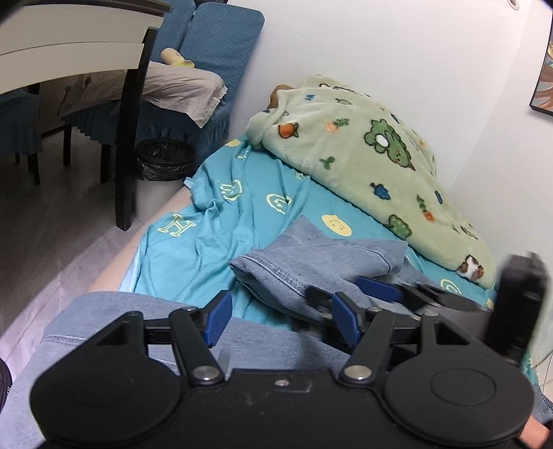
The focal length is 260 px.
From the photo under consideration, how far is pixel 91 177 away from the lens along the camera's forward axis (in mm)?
919

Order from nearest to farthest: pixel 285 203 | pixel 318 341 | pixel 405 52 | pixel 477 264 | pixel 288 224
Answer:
pixel 318 341 < pixel 288 224 < pixel 285 203 < pixel 477 264 < pixel 405 52

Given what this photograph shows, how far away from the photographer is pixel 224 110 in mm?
929

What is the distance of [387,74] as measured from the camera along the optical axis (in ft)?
3.107

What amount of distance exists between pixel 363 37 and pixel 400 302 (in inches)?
46.99

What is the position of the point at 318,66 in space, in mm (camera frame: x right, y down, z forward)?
(162, -777, 978)

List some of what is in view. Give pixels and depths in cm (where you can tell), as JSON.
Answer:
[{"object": "teal bed sheet", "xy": [193, 251], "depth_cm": 31.3}, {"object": "black leg", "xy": [131, 137], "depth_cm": 60.5}, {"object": "blue denim garment", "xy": [311, 263], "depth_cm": 28.0}, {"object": "lined bin", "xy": [162, 162], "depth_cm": 70.0}, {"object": "white table", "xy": [69, 45]}, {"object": "green fleece blanket", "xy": [362, 155], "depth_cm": 63.6}]

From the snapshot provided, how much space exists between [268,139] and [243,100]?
0.652 meters

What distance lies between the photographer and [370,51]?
89.9cm

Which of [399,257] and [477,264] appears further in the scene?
[477,264]

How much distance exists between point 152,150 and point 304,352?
842 millimetres

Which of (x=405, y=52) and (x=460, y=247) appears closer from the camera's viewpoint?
(x=460, y=247)

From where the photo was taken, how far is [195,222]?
356 millimetres

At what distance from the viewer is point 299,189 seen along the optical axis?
0.552m

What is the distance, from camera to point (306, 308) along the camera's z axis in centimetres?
24.4

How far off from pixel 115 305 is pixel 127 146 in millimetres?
585

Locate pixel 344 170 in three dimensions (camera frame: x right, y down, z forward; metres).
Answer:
(0.155, -0.167, 0.615)

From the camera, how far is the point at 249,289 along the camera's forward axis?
0.282 m
